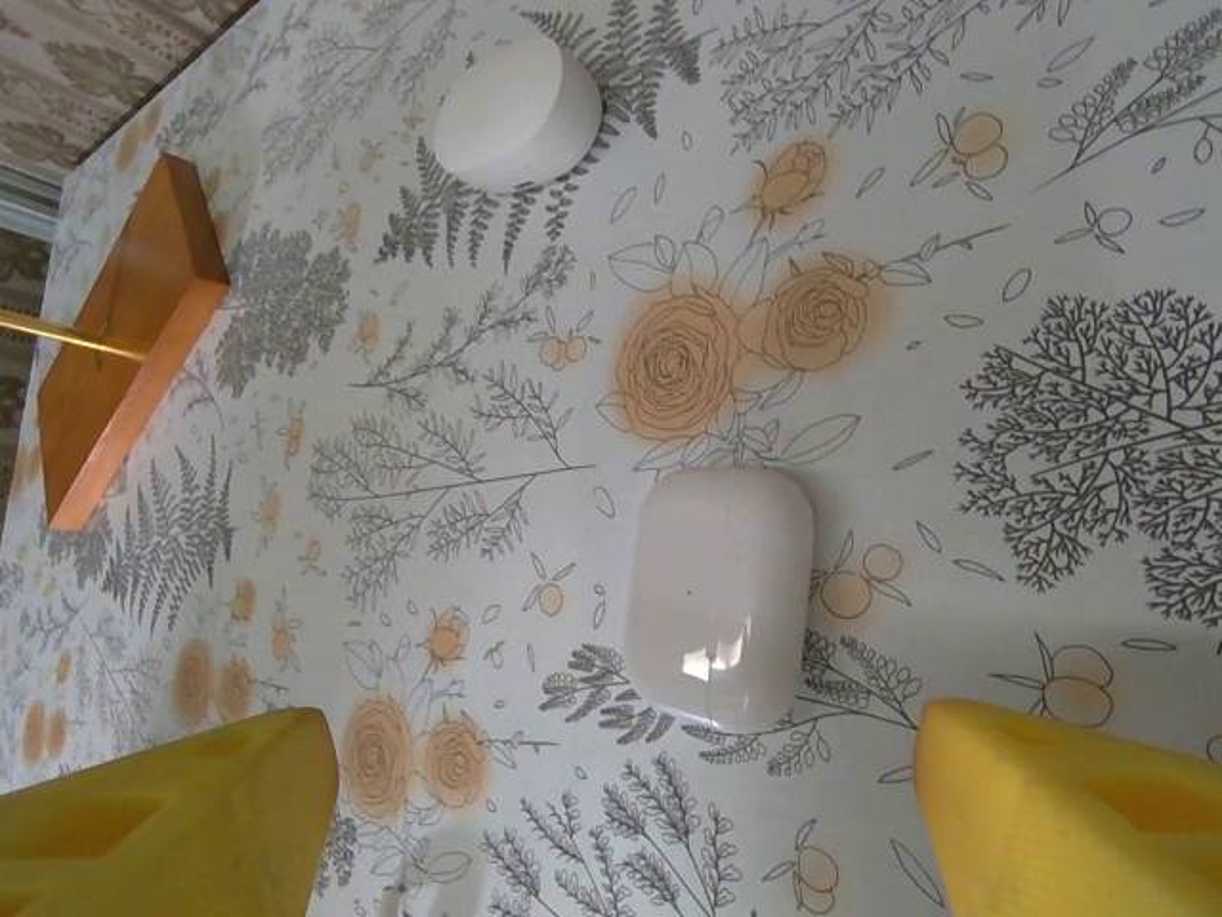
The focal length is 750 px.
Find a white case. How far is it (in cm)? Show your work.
Location: (722, 597)
Edge pixels: (705, 722), (732, 467)
Size in the image = sqrt((732 - 705)^2 + (722 - 467)^2) = 256 px
Physical size: about 5.7 cm
Distance = focal length * physical size / size in the image = 750 * 5.7 / 256 = 16.7 cm
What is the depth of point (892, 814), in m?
0.155
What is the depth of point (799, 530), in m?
0.165
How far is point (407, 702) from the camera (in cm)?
25.4
